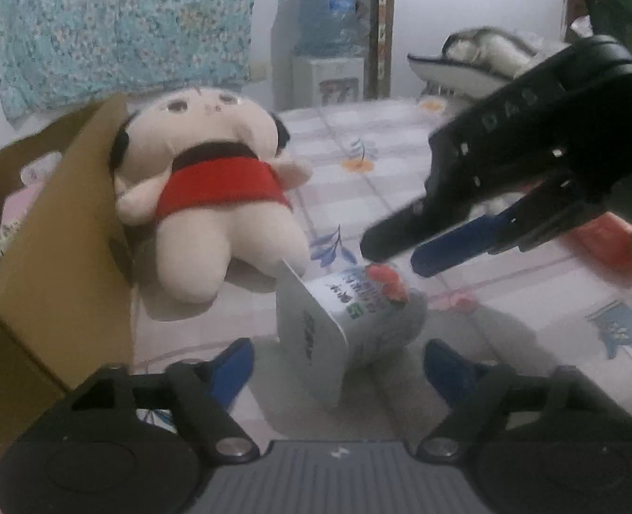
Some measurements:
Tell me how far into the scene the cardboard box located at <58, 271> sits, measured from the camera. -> 14.1 cm
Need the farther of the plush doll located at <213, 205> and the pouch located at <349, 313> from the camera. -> the plush doll
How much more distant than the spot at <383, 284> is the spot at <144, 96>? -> 121.8 cm
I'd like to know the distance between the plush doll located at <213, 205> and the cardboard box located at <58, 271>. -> 11.1 cm
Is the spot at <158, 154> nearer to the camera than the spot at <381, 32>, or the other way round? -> the spot at <158, 154>
